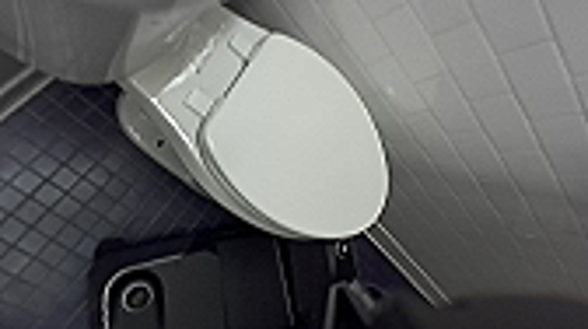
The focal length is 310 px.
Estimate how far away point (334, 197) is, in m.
0.665
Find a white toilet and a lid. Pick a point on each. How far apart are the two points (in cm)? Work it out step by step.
White toilet: pixel (243, 113), depth ≈ 56.2 cm
Lid: pixel (292, 141), depth ≈ 61.5 cm
Difference in the image plane ≈ 9.9 cm
Depth difference = 61.5 - 56.2 = 5.3 cm
Straight-line distance = √(difference in the image plane² + depth difference²) = √(9.9² + 5.3²) = 11.2 cm
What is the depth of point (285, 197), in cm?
59.5
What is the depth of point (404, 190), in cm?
98.1
